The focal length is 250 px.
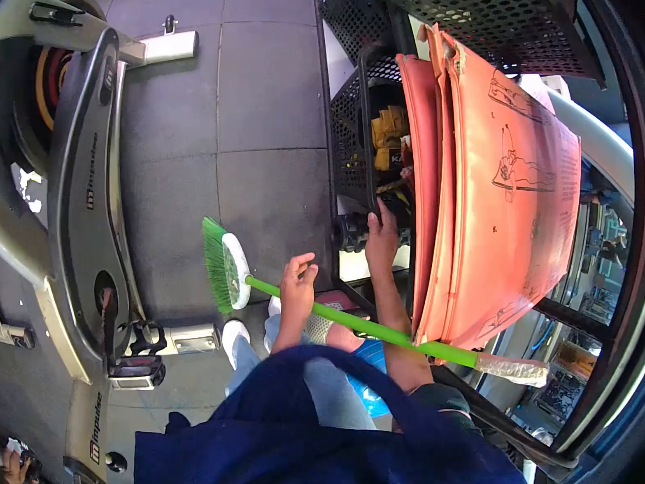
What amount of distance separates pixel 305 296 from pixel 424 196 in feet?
0.791

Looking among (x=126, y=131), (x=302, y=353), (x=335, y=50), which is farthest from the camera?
(x=335, y=50)

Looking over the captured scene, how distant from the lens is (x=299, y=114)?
2.507 feet

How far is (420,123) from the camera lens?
27.9 centimetres

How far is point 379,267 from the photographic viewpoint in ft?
1.492

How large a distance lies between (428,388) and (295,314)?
0.797 feet

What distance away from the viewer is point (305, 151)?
805 mm

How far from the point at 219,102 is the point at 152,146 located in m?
0.256

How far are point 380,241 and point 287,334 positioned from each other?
0.232 m

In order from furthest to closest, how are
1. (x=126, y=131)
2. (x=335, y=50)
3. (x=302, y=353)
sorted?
(x=335, y=50), (x=126, y=131), (x=302, y=353)

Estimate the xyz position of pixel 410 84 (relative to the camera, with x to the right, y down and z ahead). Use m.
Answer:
(0.120, -0.209, 0.276)

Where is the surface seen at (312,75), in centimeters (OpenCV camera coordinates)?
(-2.6, -57.1, 73.3)

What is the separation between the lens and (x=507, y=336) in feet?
3.787

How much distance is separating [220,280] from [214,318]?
146 mm

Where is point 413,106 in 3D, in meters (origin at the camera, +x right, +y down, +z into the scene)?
(0.120, -0.173, 0.279)

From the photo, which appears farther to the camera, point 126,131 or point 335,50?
point 335,50

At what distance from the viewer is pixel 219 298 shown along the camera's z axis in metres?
0.762

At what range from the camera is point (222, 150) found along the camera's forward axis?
2.317 ft

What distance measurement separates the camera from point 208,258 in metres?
0.737

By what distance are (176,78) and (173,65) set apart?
0.185 feet

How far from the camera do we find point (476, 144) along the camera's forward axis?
0.234 m
